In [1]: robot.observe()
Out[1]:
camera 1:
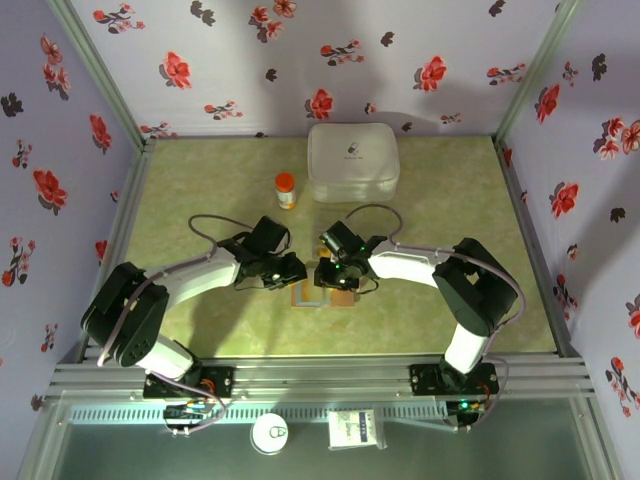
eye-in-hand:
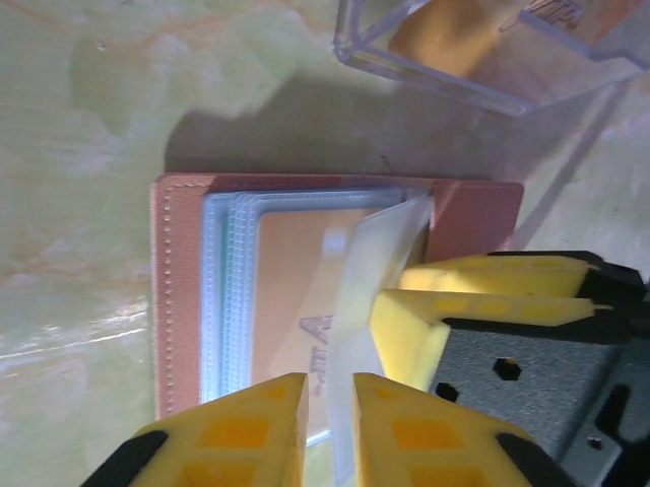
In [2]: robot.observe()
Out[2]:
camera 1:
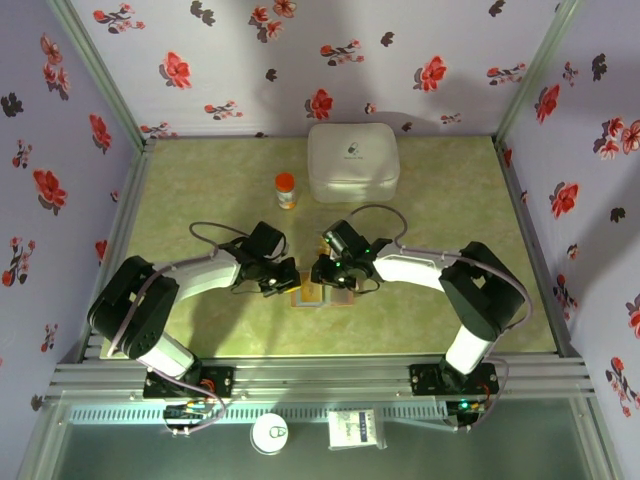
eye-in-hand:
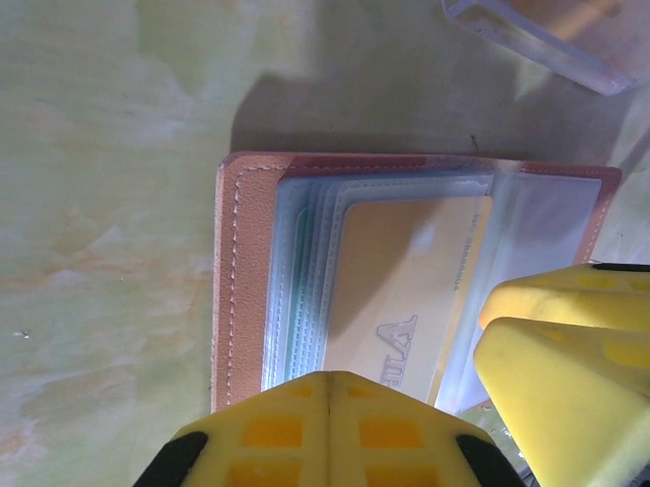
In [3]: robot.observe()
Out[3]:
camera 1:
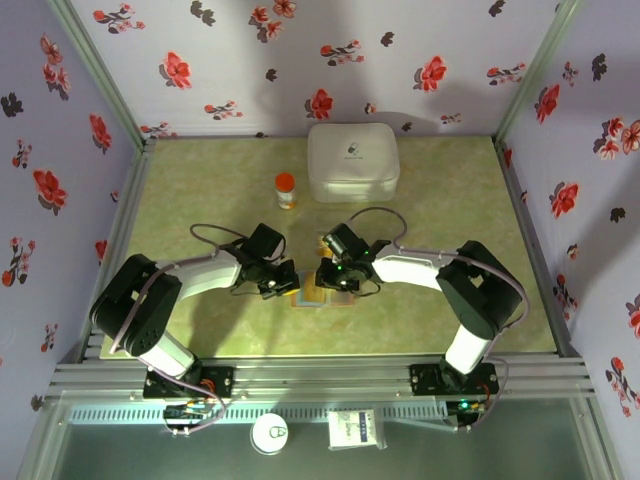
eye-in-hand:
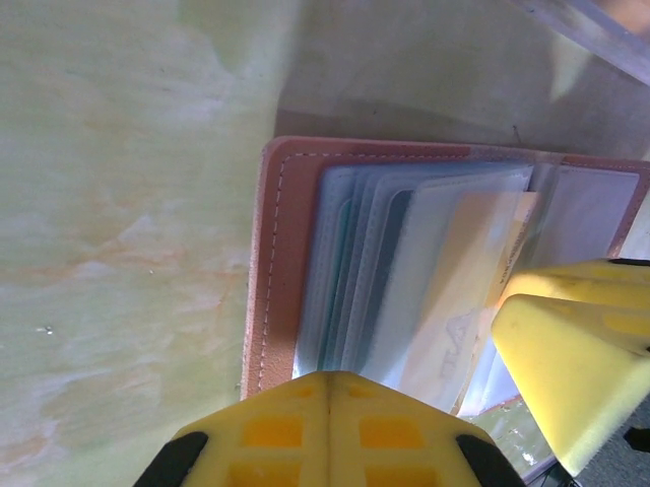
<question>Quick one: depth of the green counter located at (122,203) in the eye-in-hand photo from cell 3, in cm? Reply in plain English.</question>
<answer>The camera is 6.6 centimeters from the green counter located at (122,203) in the eye-in-hand photo from cell 3.</answer>
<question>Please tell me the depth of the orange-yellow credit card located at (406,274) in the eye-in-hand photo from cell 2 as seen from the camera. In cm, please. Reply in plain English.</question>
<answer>Roughly 10.8 centimeters.</answer>
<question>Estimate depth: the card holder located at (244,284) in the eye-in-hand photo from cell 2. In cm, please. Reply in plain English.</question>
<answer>8.9 centimeters.</answer>
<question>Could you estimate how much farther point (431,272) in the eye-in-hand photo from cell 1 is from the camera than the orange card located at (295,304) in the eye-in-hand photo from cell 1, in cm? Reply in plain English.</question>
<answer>Around 2.7 centimeters deeper.</answer>
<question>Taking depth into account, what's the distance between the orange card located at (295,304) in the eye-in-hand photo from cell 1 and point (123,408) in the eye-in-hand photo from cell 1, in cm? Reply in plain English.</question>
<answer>It's about 5.9 centimeters.</answer>
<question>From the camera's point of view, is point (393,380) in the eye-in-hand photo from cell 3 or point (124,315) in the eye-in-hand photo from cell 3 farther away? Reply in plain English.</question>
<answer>Point (393,380) in the eye-in-hand photo from cell 3, it's more distant.</answer>
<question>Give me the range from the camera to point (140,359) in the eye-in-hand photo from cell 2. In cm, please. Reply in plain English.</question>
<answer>Depth: 8.8 centimeters.</answer>
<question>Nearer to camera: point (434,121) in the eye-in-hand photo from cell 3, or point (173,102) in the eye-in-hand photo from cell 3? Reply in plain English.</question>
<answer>Point (173,102) in the eye-in-hand photo from cell 3 is in front.</answer>
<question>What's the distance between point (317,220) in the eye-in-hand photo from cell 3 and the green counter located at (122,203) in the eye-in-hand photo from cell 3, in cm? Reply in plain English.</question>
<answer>3.5 centimeters or so.</answer>
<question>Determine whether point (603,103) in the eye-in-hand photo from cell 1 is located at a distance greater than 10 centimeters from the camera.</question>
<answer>yes</answer>
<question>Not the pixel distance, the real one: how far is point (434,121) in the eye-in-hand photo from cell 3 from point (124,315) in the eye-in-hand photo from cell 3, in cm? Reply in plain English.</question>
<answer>Looks like 8.0 centimeters.</answer>
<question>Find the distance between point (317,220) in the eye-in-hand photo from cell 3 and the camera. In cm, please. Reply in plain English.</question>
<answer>Close to 8.0 centimeters.</answer>
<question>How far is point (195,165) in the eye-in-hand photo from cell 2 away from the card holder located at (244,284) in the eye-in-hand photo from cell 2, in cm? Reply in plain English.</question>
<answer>Approximately 2.8 centimeters.</answer>
